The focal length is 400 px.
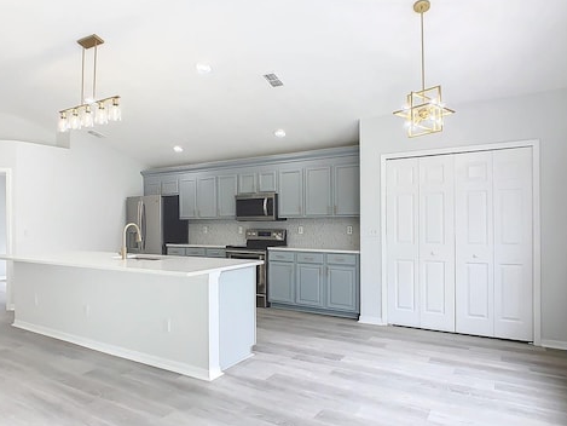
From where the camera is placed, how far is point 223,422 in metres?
2.54

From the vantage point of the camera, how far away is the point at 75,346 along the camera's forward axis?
403cm

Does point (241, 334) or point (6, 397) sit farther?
point (241, 334)

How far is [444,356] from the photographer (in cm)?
393

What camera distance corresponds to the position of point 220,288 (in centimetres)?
344

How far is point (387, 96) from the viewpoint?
15.3ft

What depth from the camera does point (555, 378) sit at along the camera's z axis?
3.41 m

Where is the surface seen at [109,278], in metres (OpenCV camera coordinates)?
(-1.75, 0.66, 3.92)

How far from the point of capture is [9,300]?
18.6 ft

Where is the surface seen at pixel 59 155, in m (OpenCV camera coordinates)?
(-3.68, -0.94, 6.42)

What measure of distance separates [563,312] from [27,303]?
594cm

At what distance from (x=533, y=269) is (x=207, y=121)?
4346mm

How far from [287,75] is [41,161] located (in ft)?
14.0

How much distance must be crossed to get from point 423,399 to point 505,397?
62 cm

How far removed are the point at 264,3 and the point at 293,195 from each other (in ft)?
10.4

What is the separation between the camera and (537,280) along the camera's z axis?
4291 millimetres

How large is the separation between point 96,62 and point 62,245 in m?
3.33

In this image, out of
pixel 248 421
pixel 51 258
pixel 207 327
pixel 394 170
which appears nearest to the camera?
pixel 248 421

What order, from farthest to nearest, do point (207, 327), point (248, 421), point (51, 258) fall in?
point (51, 258), point (207, 327), point (248, 421)

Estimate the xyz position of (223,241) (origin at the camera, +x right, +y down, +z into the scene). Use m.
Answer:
(-1.10, 0.51, 7.18)

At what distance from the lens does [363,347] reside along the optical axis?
13.6 ft

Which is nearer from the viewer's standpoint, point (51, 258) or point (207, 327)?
point (207, 327)

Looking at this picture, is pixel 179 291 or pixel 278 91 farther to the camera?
pixel 278 91
